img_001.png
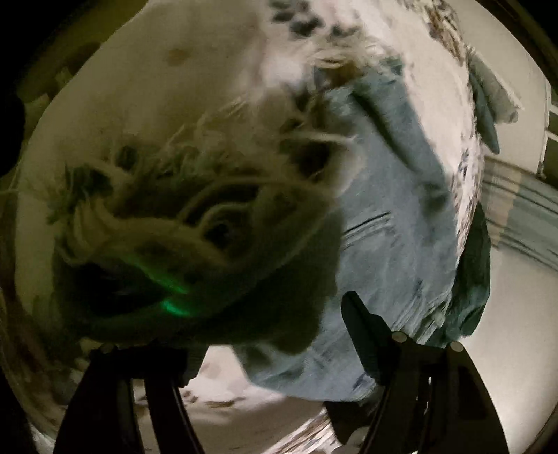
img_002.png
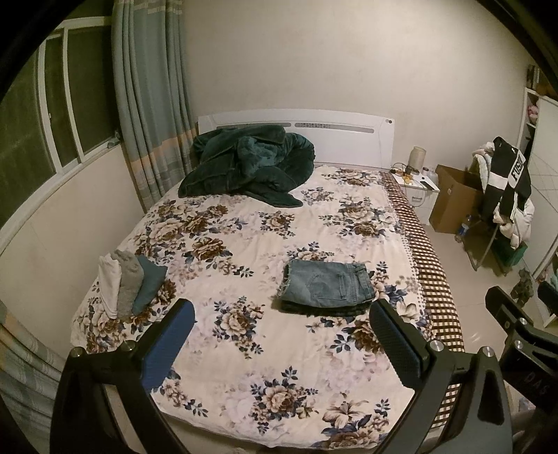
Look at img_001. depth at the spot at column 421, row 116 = 22.1 centimeters
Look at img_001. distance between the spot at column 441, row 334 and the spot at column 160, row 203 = 184.8 centimeters
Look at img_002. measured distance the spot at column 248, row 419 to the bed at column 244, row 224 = 97.3 centimeters
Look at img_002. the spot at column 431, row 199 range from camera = 166.1 centimeters
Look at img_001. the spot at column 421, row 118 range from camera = 22.3 centimeters
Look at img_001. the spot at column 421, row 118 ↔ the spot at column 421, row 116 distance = 0.3 centimeters
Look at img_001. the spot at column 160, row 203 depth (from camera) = 9.1 centimeters
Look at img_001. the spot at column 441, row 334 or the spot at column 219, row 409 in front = The spot at column 219, row 409
